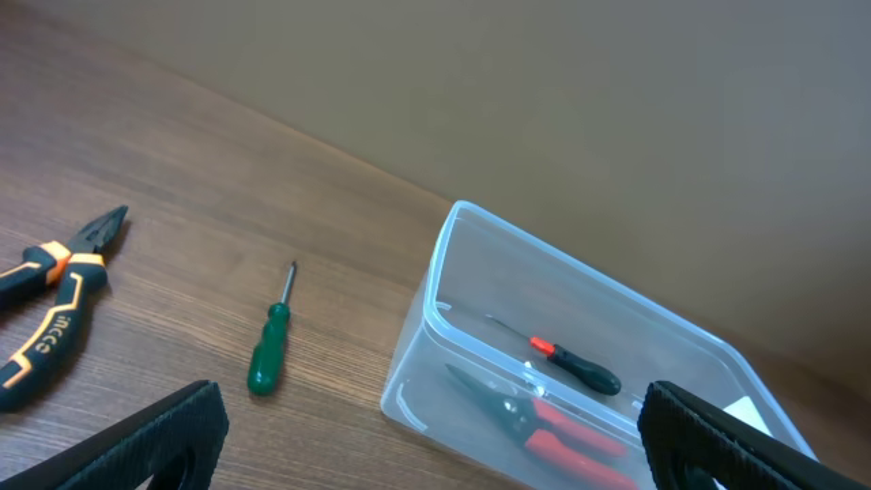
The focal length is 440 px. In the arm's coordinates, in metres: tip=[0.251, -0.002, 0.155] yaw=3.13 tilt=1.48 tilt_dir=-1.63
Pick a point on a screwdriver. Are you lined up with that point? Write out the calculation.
Screwdriver: pixel (267, 358)
Going straight down, the gripper lands: below the picture
Error right in the picture ~ -0.037 m
Error up in the picture ~ 0.132 m
Picture right, in the arm's axes = (cos(yaw), sin(yaw)) = (cos(3.13), sin(3.13)) = (-1.000, 0.012)
Picture up, in the arm's axes = (-sin(yaw), cos(yaw)) = (-0.012, -1.000)
Move = error right * picture right + error up * picture up = -0.037 * (-1.000, 0.012) + 0.132 * (-0.012, -1.000) = (0.035, -0.132) m
New position = tip + move = (0.251, -0.002) + (0.035, -0.132) = (0.286, -0.134) m
Distance to move = sqrt(0.035**2 + (-0.132)**2) = 0.137 m
Lined up (within 0.02 m)? 0.137 >= 0.02, so no
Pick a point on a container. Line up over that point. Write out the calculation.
Container: pixel (500, 276)
Going straight down, the gripper lands: below the picture
Error right in the picture ~ 0.128 m
Error up in the picture ~ 0.278 m
Picture right, in the arm's axes = (cos(yaw), sin(yaw)) = (cos(3.13), sin(3.13)) = (-1.000, 0.012)
Picture up, in the arm's axes = (-sin(yaw), cos(yaw)) = (-0.012, -1.000)
Move = error right * picture right + error up * picture up = 0.128 * (-1.000, 0.012) + 0.278 * (-0.012, -1.000) = (-0.131, -0.276) m
New position = tip + move = (0.251, -0.002) + (-0.131, -0.276) = (0.120, -0.278) m
Distance to move = sqrt((-0.131)**2 + (-0.276)**2) = 0.306 m
Lined up before the move (within 0.02 m)? 0.306 >= 0.02, so no
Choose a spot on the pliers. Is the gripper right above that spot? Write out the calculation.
Pliers: pixel (68, 264)
Going straight down, the gripper lands: below the picture
Error right in the picture ~ -0.163 m
Error up in the picture ~ 0.149 m
Picture right, in the arm's axes = (cos(yaw), sin(yaw)) = (cos(3.13), sin(3.13)) = (-1.000, 0.012)
Picture up, in the arm's axes = (-sin(yaw), cos(yaw)) = (-0.012, -1.000)
Move = error right * picture right + error up * picture up = -0.163 * (-1.000, 0.012) + 0.149 * (-0.012, -1.000) = (0.161, -0.151) m
New position = tip + move = (0.251, -0.002) + (0.161, -0.151) = (0.412, -0.153) m
Distance to move = sqrt(0.161**2 + (-0.151)**2) = 0.221 m
Lined up (within 0.02 m)? 0.221 >= 0.02, so no
